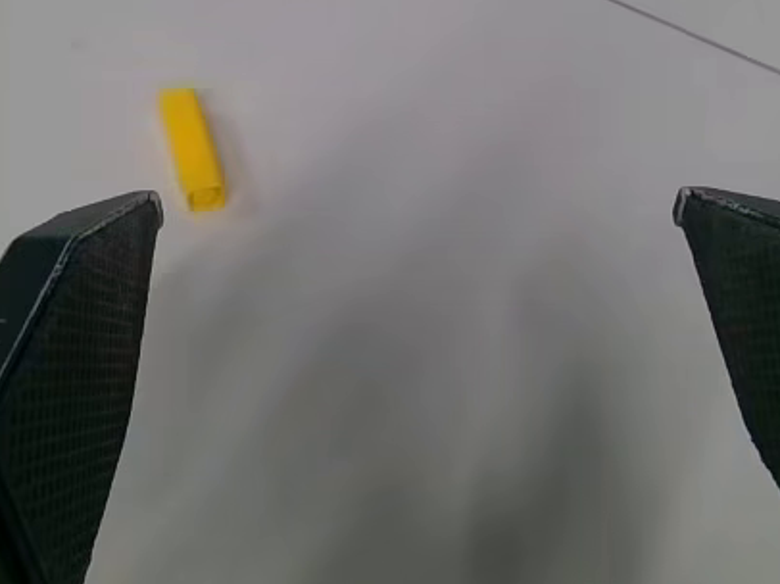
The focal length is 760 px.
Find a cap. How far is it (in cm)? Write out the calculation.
Pixel: (189, 145)
Edges: (170, 155), (216, 142)
Size in pixels = sqrt((216 - 170)**2 + (155 - 142)**2) = 48 px
Physical size ~ 1.1 cm
Distance from the camera = focal length * physical size / size in pixels = 760 * 1.1 / 48 = 17.4 cm
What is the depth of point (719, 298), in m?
0.094
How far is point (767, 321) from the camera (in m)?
0.083
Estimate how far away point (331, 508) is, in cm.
12.3
